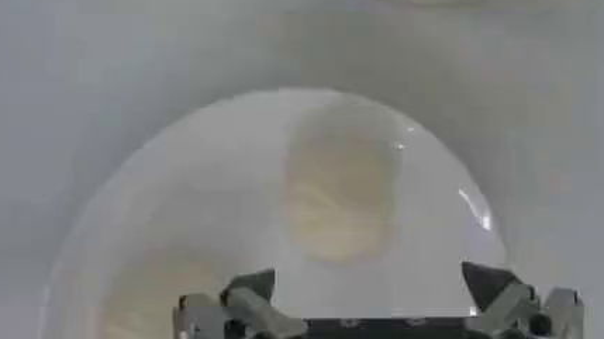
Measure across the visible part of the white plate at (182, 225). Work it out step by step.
Real size: about 27.8 cm
Edge pixels: (43, 320), (459, 164)
Size in the image = sqrt((459 - 43)^2 + (320 - 164)^2) = 444 px
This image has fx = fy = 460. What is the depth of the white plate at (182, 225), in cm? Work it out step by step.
Distance = focal length * real size / size in the image = 460 * 27.8 / 444 = 28.8 cm
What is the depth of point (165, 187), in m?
0.281
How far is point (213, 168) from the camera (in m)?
0.291
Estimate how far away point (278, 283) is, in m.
0.312
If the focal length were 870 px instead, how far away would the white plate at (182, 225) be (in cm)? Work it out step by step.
Distance = focal length * real size / size in the image = 870 * 27.8 / 444 = 54.5 cm
